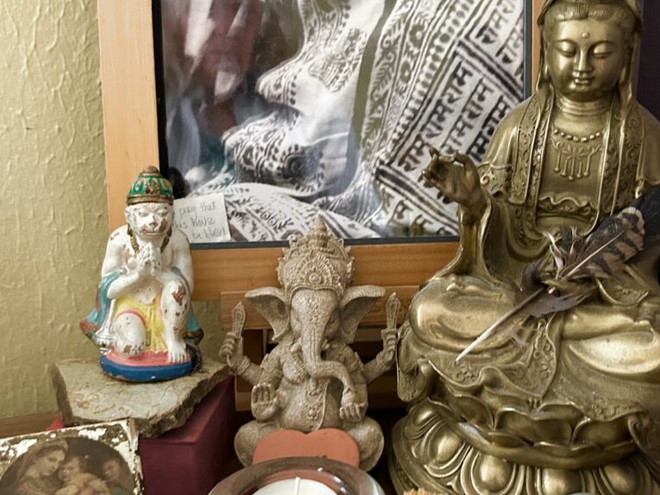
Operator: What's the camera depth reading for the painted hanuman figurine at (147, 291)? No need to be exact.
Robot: The painted hanuman figurine at (147, 291) sits about 54 cm away.
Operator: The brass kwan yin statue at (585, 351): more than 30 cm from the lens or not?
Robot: yes
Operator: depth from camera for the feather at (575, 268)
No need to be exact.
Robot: Roughly 52 cm.
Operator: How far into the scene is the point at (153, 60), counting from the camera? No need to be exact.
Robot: About 57 cm from the camera.
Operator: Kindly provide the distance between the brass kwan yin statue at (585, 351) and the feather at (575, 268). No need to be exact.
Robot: About 4 cm apart.
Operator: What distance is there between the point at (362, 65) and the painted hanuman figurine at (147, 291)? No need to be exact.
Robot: I'd say 15 cm.
